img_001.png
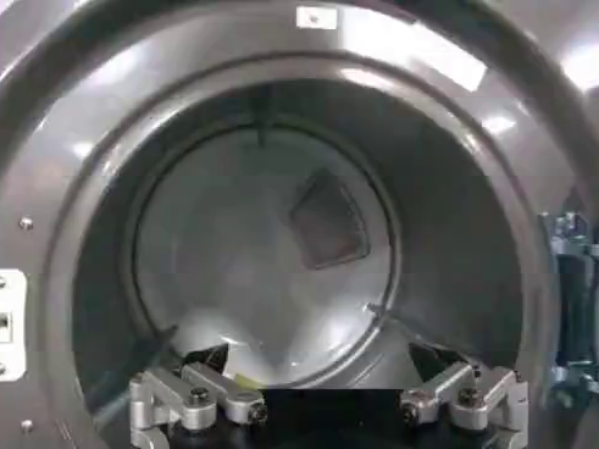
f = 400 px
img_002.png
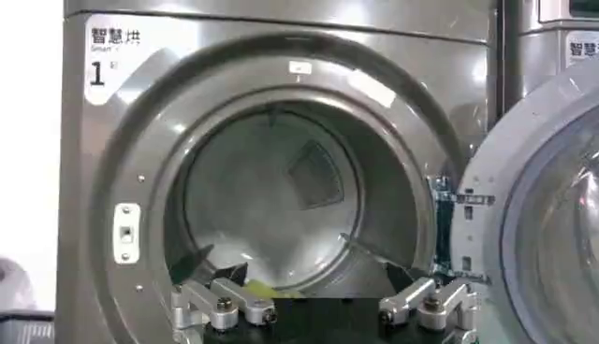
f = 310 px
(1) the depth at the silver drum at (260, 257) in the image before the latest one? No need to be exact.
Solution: 56 mm.
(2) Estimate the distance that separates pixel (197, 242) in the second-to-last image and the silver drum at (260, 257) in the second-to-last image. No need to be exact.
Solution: About 9 mm.
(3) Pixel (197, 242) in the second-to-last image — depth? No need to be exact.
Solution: Estimated at 55 mm.
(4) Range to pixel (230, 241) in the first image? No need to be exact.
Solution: Its depth is about 56 mm.
